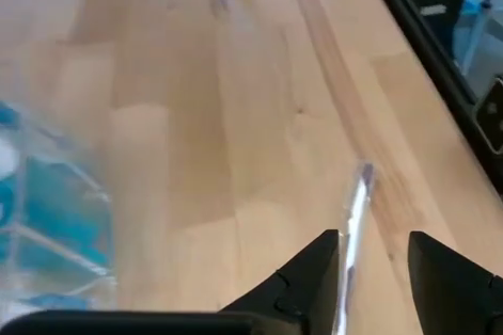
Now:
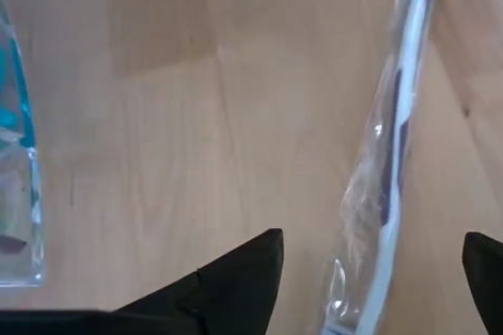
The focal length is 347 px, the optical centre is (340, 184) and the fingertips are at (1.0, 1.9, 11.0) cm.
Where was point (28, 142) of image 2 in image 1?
[110, 273]
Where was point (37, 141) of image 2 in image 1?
[117, 274]
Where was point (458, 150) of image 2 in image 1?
[385, 285]
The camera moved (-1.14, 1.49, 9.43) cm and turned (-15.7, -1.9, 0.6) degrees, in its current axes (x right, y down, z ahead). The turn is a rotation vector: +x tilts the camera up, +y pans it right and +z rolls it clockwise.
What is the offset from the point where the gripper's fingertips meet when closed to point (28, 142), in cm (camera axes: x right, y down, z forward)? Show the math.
Match in image 1: (110, 273)
Lens distortion: small
Without the rotation = (110, 273) rotated by (15.7, 1.9, -0.6) degrees = (134, 177)
Parallax in x = 134 − 28 = 106 px
Pixels from centre = 134 − 340 = -206 px
Depth = (focal length × move right − pixels from centre × move ahead) ÷ parallax = (347 × (-1.14) − (-206) × 9.43) ÷ 106 = (-395.58 − (-1942.58)) ÷ 106 = 1547 ÷ 106 = 14.6 cm
Right of the camera ≈ -13.3 cm
Down from the camera ≈ -1.8 cm
Offset = (right, down, depth) − fingertips = (-13.3, -1.8, 14.6) − (1.0, 1.9, 11.0) = (-14.3, -3.7, 3.6) cm
Between the fingers? no
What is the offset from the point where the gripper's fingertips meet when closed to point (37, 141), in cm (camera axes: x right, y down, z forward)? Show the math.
Match in image 1: (117, 274)
Lens distortion: small
Without the rotation = (117, 274) rotated by (15.7, 1.9, -0.6) degrees = (140, 178)
Parallax in x = 140 − 37 = 103 px
Pixels from centre = 140 − 340 = -200 px
Depth = (focal length × move right − pixels from centre × move ahead) ÷ parallax = (347 × (-1.14) − (-200) × 9.43) ÷ 103 = (-395.58 − (-1886)) ÷ 103 = 1490.42 ÷ 103 = 14.5 cm
Right of the camera = (x − centre x) × depth ÷ focal length = (37 − 340) × 14.5 ÷ 347 = -12.7 cm
Down from the camera = (y − centre y) × depth ÷ focal length = (141 − 184) × 14.5 ÷ 347 = -1.8 cm
Offset = (right, down, depth) − fingertips = (-12.7, -1.8, 14.5) − (1.0, 1.9, 11.0) = (-13.7, -3.7, 3.5) cm
Between the fingers? no
